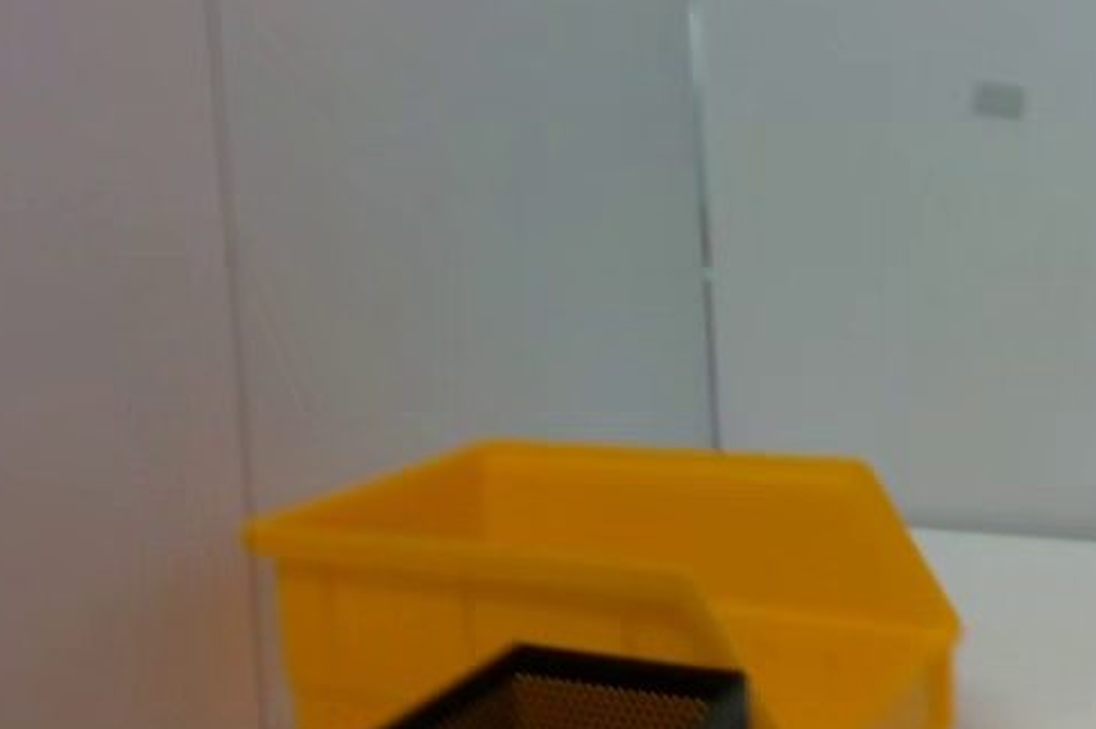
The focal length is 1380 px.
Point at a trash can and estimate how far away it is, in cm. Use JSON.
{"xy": [628, 596], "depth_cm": 41.7}
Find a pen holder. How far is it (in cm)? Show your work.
Pixel: (560, 718)
Opposite edges: (415, 709), (748, 709)
Span in pixels = 748 - 415 = 333 px
Actual span: about 8.3 cm
Distance = focal length * actual span / span in pixels = 1380 * 8.3 / 333 = 34.4 cm
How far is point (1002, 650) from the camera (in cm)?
65.5
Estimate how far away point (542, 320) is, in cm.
76.4
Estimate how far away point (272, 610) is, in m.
0.587
